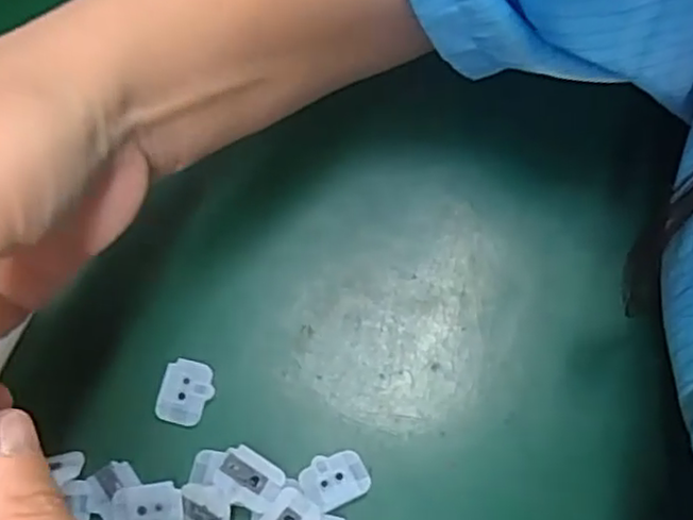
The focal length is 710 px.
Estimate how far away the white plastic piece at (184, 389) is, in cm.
24.4
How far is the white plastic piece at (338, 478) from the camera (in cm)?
23.4
